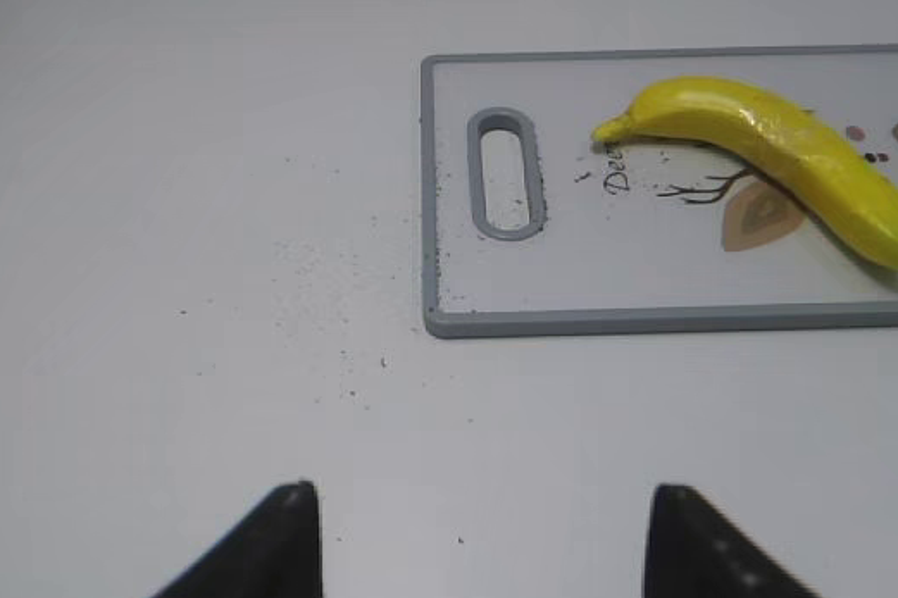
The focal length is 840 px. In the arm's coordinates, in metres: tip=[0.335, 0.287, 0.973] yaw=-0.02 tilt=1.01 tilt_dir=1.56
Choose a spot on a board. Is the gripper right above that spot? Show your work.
Board: at (445, 305)
Spot straight below the gripper: below the picture
Offset right in the picture ≈ -0.016 m
Offset up in the picture ≈ 0.216 m
Picture right, in the arm's axes = (cos(yaw), sin(yaw)) = (cos(-0.02), sin(-0.02)) = (1.000, -0.020)
Picture up, in the arm's axes = (-sin(yaw), cos(yaw)) = (0.020, 1.000)
Move = offset right × picture right + offset up × picture up = -0.016 × (1.000, -0.020) + 0.216 × (0.020, 1.000) = (-0.012, 0.216) m
New position = tip + move = (0.335, 0.287) + (-0.012, 0.216) = (0.323, 0.503) m
Length of the move = √((-0.012)² + 0.216²) = 0.216 m
Lined up (within 0.02 m)? 0.216 ≥ 0.02, so no
